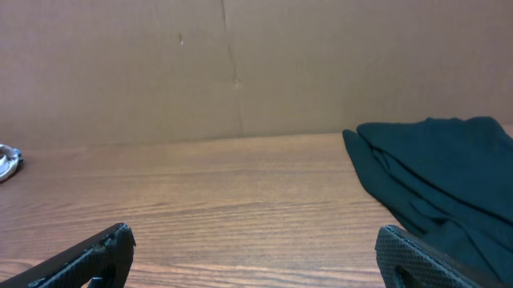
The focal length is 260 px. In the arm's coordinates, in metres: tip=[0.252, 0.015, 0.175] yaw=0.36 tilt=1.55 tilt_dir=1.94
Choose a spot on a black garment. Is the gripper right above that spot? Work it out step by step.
Black garment: at (434, 164)
Where the gripper would land: below the picture
Gap right in the picture ≈ 0.270 m
Gap up in the picture ≈ 0.293 m
Picture right, in the arm's axes = (cos(yaw), sin(yaw)) = (cos(0.36), sin(0.36)) = (0.936, 0.352)
Picture up, in the arm's axes = (-sin(yaw), cos(yaw)) = (-0.352, 0.936)
Move = gap right * picture right + gap up * picture up = 0.270 * (0.936, 0.352) + 0.293 * (-0.352, 0.936) = (0.150, 0.369) m
New position = tip + move = (0.252, 0.015) + (0.150, 0.369) = (0.402, 0.384) m
Distance to move = sqrt(0.150^2 + 0.369^2) = 0.398 m
Lined up (within 0.02 m)? 0.398 >= 0.02, so no
